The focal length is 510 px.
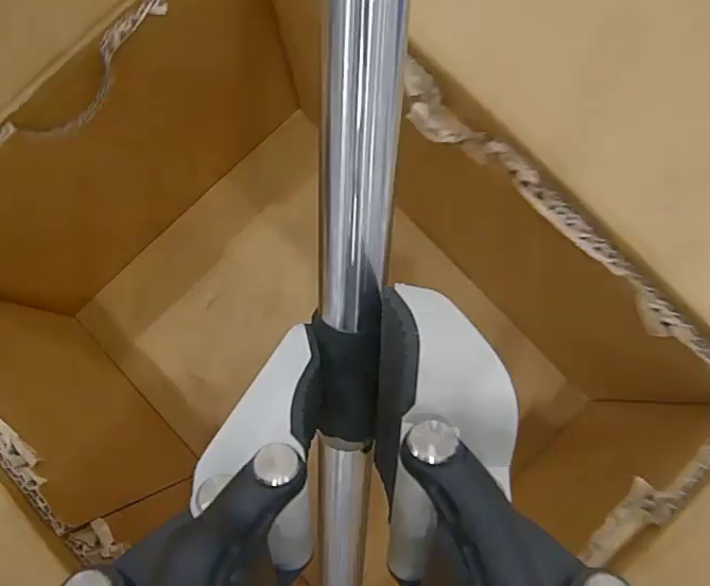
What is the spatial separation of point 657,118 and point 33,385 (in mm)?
310

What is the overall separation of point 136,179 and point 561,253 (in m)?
0.238

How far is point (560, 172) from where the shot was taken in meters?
0.199

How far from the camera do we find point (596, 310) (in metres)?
0.232

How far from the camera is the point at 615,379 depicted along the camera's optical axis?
0.886 feet

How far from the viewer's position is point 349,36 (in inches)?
3.69

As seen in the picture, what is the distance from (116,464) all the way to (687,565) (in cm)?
25.9

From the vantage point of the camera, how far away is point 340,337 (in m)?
0.120

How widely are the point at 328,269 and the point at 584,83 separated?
0.152m

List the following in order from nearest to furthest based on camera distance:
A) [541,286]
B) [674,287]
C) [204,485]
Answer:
1. [204,485]
2. [674,287]
3. [541,286]

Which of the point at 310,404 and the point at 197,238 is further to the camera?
the point at 197,238

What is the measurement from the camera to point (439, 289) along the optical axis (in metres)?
0.346

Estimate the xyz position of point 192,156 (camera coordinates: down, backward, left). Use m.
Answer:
(-0.082, -0.324, 0.103)

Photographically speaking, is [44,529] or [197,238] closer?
[44,529]

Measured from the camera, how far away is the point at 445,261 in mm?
349

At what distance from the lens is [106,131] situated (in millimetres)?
261

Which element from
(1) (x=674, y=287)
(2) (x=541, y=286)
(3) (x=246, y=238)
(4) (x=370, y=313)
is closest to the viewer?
(4) (x=370, y=313)

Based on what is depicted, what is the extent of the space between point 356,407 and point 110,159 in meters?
0.224

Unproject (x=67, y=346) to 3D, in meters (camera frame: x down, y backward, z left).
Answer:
(0.036, -0.320, 0.179)

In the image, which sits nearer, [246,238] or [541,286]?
[541,286]

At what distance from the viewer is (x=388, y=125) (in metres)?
0.102

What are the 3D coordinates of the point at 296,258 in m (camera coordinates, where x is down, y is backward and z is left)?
(-0.019, -0.354, 0.042)
